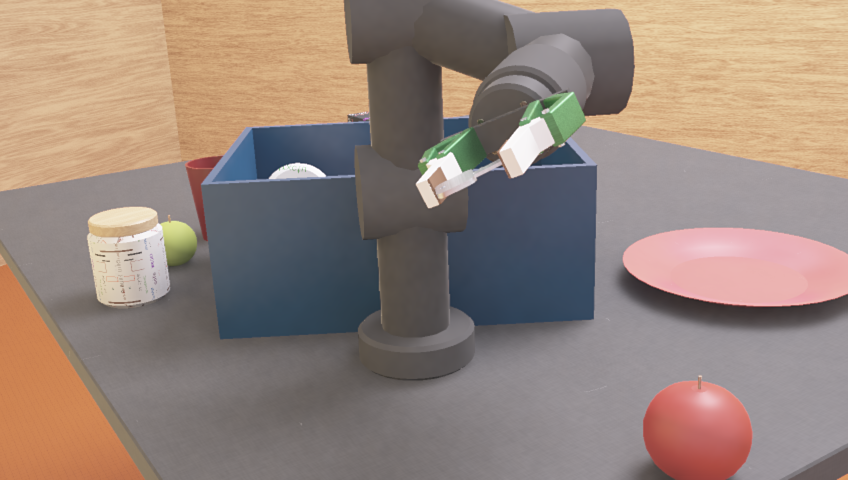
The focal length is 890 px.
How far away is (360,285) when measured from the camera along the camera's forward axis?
934 mm

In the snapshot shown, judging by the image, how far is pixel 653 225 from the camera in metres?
1.257

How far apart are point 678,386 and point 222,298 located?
485mm

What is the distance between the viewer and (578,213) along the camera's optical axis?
0.918 metres

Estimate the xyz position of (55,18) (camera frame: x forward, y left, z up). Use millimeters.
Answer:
(3758, 1555, 935)

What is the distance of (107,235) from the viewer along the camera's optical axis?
101.1cm

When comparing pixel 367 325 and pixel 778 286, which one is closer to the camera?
pixel 367 325

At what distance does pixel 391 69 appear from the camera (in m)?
0.767

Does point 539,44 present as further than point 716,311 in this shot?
No

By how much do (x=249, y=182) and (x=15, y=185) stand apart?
3.178 metres

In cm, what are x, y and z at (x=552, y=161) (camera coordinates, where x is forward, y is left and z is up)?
(111.3, -16.1, 9.8)

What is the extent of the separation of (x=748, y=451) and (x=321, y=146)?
2.328ft

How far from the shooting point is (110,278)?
102.4 cm

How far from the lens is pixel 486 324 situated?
3.127ft

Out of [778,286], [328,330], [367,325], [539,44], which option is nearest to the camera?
[539,44]

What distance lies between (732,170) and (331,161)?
0.737m

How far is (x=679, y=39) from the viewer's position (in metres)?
3.162

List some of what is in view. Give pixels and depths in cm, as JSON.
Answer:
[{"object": "plate", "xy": [740, 267], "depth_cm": 107.5}]
